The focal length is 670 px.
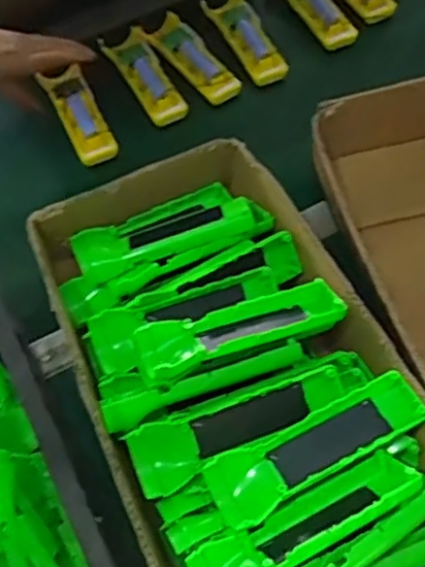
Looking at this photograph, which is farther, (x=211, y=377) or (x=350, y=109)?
(x=350, y=109)

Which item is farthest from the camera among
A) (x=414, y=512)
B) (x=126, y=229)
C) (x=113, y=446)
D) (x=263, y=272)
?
(x=126, y=229)

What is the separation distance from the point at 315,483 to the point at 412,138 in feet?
1.370

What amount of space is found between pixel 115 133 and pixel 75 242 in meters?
0.185

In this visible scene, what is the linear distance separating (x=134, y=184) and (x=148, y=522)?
1.026 ft

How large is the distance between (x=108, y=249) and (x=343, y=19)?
18.45 inches

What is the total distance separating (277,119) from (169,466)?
509mm

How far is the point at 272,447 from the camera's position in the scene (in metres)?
0.478

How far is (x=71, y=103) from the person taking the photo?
806mm

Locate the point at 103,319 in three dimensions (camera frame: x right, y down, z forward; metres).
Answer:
(-0.090, 0.030, 0.550)

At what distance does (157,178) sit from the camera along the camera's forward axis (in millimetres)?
643

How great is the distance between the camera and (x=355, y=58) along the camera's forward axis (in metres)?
0.884

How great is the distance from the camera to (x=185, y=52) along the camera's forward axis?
0.845 metres

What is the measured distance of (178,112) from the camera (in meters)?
0.797

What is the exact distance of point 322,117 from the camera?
0.676 metres

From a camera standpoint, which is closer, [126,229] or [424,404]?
[424,404]

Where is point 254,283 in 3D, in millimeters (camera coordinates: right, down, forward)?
(37, 0, 598)

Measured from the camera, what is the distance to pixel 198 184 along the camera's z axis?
26.25 inches

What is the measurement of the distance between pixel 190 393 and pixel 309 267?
0.169 meters

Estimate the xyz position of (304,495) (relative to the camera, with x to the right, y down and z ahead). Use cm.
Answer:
(6.3, 14.8, 46.6)

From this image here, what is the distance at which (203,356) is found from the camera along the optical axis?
1.678ft

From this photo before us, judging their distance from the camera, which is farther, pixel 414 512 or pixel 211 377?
pixel 211 377

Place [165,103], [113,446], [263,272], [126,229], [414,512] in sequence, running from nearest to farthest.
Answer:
[414,512] < [113,446] < [263,272] < [126,229] < [165,103]
